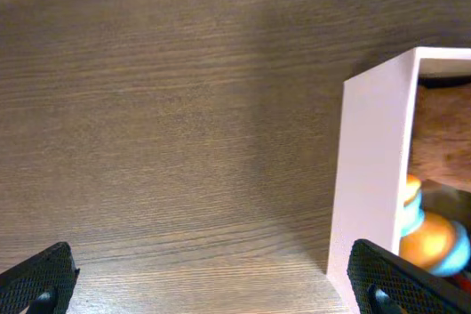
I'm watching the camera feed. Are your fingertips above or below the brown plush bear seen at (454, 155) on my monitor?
below
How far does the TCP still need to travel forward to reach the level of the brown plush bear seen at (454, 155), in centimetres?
10.1 centimeters
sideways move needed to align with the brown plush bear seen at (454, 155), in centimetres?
16.0 centimeters to the right
